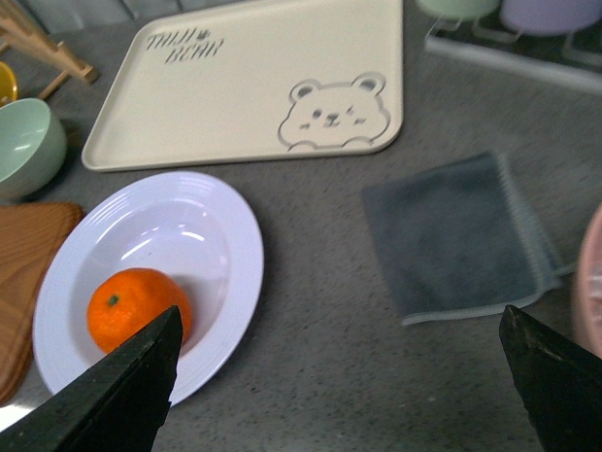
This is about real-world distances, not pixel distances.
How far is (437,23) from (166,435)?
0.475m

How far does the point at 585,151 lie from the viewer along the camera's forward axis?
31.6 centimetres

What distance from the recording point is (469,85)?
0.382 metres

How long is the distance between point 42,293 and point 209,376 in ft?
0.646

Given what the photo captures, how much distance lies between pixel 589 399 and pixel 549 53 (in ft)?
1.274

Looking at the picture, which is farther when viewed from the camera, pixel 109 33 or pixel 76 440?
pixel 109 33

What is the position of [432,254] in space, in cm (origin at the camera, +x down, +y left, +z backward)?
(2.2, -10.2, -30.0)

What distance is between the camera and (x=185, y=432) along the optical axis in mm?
295

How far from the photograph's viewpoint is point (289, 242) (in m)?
0.351

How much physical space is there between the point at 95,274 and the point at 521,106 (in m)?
0.430

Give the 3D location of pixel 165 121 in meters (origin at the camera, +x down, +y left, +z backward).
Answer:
(-0.130, 0.167, -0.477)

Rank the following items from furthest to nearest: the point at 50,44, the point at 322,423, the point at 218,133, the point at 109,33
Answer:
the point at 109,33, the point at 50,44, the point at 218,133, the point at 322,423

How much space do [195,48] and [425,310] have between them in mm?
466

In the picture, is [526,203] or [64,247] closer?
[526,203]

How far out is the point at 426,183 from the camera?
1.074 ft

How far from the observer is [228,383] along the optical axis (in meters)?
0.304

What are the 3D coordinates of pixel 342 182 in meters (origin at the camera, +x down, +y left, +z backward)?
(-0.041, -0.039, -0.366)

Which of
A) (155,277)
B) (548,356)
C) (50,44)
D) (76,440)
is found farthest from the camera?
(50,44)

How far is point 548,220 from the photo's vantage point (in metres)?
0.296

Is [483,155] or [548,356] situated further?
[483,155]

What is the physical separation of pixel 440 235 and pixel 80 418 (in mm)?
284

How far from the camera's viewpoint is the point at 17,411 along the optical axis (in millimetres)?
342

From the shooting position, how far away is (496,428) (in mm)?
243
